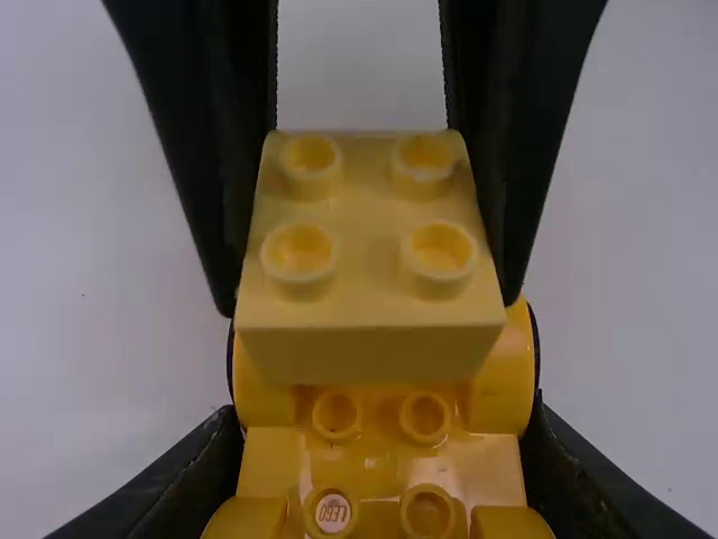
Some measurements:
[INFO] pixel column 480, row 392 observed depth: 3in
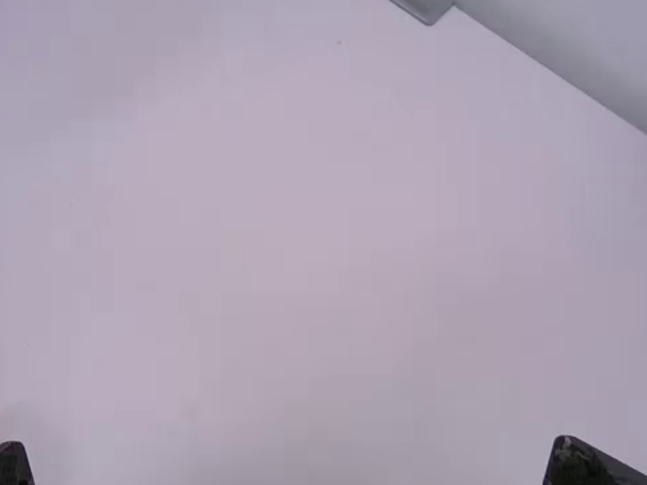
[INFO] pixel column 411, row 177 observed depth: 13in
